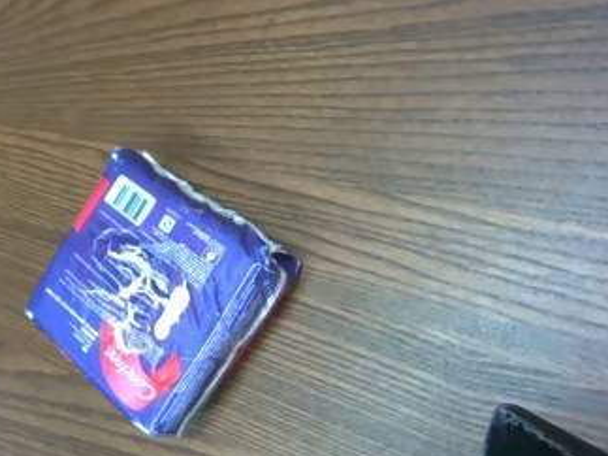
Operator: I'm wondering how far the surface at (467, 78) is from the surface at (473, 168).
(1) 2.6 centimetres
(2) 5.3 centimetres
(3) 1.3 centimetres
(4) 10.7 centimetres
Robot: (2)
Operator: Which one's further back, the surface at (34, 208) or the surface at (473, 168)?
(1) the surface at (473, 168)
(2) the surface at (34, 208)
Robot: (2)
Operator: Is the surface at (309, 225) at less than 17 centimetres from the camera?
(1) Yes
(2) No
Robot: (2)
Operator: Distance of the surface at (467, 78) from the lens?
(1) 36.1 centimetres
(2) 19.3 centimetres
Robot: (1)
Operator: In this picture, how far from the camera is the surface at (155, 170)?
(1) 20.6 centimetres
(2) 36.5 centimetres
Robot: (2)
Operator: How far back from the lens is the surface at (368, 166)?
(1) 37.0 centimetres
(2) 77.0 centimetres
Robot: (1)
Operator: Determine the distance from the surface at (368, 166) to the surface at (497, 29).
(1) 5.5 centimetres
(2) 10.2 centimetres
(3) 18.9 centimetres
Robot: (2)
